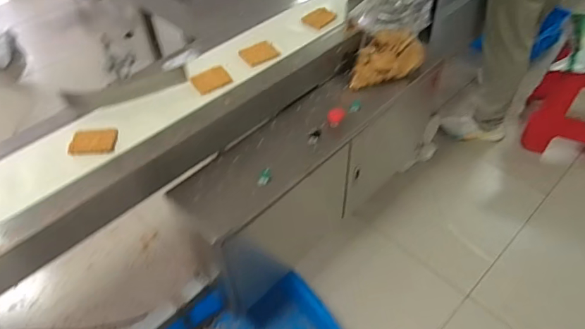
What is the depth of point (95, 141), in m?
0.94
